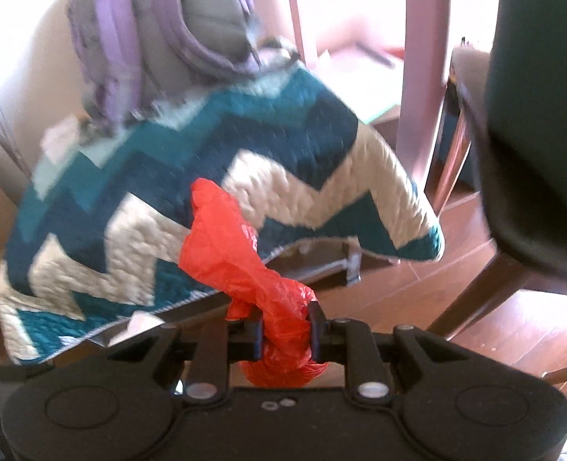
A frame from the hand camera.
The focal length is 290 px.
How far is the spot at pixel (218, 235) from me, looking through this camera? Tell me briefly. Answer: Roughly 134mm from the viewpoint.
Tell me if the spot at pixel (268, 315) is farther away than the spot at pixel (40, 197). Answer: No
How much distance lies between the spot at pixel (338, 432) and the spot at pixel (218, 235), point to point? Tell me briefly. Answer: They're about 105mm apart.
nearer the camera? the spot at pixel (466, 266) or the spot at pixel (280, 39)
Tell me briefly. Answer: The spot at pixel (280, 39) is the nearer one.
